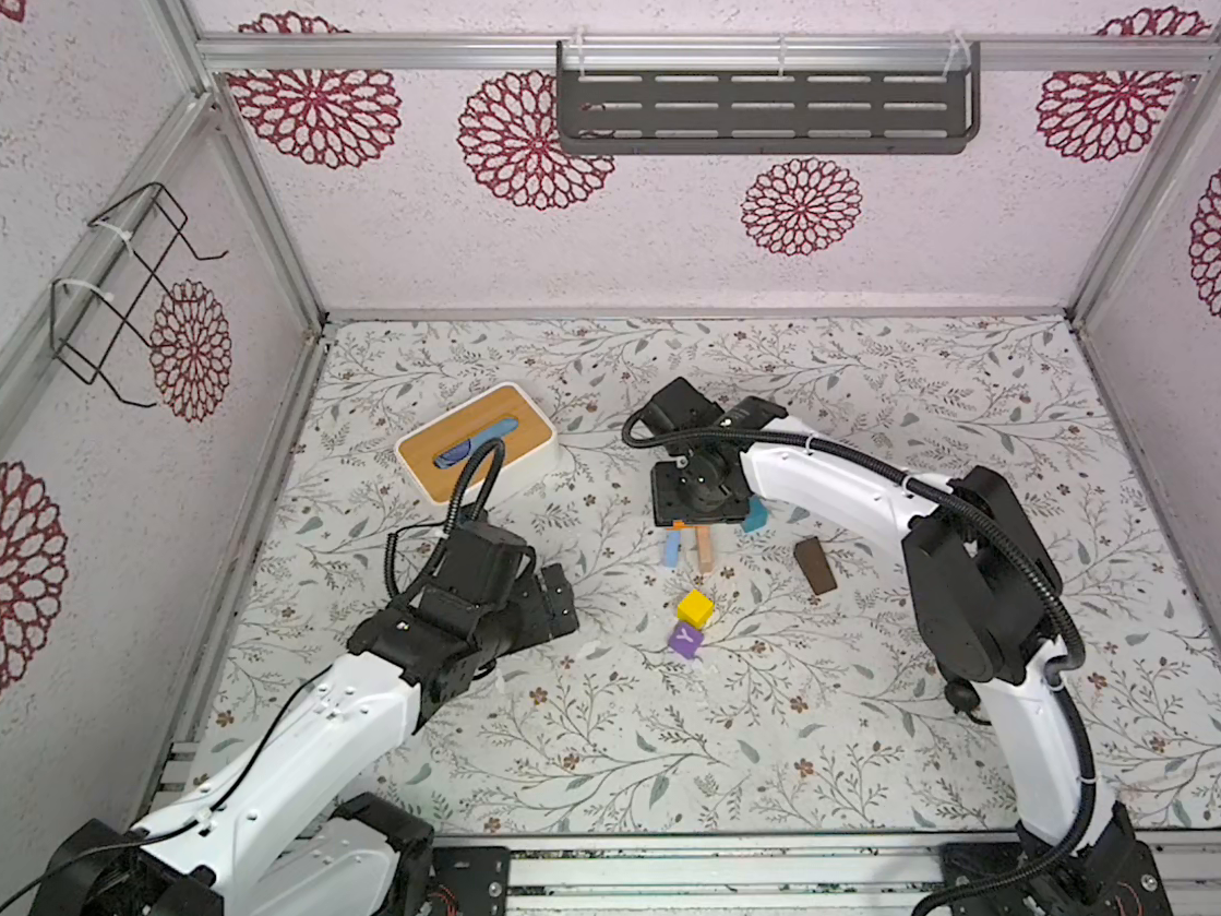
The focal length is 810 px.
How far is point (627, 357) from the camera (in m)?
1.19
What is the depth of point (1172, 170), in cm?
105.8
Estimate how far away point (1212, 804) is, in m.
0.81
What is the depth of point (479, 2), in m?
0.92
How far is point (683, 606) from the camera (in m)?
0.93
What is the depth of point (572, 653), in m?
0.91
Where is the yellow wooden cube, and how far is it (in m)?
(696, 610), 0.921 m
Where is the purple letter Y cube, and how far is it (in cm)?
(684, 639), 90.3 cm
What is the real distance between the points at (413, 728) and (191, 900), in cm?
19.5
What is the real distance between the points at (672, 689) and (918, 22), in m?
0.81
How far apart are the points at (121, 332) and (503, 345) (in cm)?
51.2
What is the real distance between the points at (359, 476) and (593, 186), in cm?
49.6
